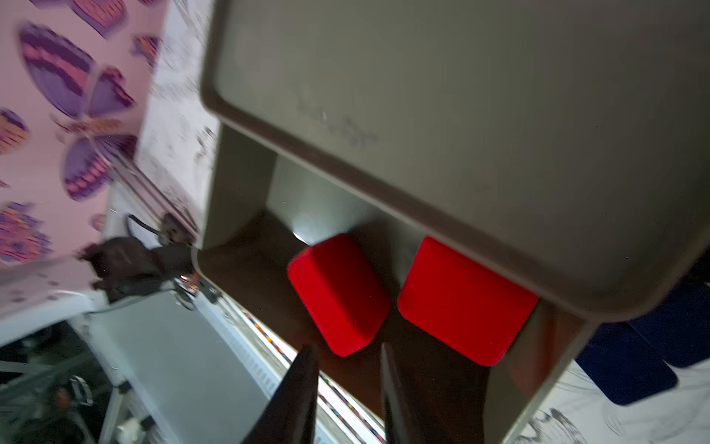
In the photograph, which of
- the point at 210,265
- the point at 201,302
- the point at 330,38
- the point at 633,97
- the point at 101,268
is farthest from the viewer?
the point at 201,302

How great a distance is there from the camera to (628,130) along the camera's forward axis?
73 mm

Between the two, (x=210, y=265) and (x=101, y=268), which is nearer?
(x=210, y=265)

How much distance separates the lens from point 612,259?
77 mm

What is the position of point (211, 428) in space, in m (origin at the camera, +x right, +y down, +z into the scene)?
(-0.296, 0.422, 0.536)

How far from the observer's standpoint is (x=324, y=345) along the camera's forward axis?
15.3 cm

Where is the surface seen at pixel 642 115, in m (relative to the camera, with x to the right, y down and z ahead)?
(0.084, -0.027, 0.071)

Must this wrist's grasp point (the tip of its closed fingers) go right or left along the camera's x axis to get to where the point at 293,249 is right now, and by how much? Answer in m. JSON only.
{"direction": "left", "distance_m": 0.047}

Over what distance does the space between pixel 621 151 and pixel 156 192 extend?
68.1 centimetres

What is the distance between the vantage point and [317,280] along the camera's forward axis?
5.68 inches

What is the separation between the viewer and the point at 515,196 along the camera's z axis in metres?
0.087

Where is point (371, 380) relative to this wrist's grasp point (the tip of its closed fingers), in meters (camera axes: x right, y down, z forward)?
(0.012, 0.035, 0.046)

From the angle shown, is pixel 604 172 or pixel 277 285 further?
pixel 277 285

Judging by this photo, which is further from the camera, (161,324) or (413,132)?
(161,324)

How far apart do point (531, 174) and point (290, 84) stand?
0.106 metres

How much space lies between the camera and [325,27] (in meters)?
0.108

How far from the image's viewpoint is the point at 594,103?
2.96 inches

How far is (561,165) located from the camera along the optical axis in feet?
0.263

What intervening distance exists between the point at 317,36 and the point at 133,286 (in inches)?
16.96

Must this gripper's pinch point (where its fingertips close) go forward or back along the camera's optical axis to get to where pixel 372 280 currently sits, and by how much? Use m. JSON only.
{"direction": "forward", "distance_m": 0.074}

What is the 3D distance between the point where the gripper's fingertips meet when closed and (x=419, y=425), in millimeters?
38

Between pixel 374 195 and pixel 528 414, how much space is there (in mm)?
102

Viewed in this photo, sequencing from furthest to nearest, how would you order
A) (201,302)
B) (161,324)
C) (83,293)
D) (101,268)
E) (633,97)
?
1. (161,324)
2. (201,302)
3. (101,268)
4. (83,293)
5. (633,97)

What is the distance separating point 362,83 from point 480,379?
0.164m

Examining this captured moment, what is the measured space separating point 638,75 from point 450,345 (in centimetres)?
12.4

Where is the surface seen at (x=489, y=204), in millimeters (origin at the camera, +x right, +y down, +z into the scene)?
(51, -5, 90)

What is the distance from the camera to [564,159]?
8.0cm
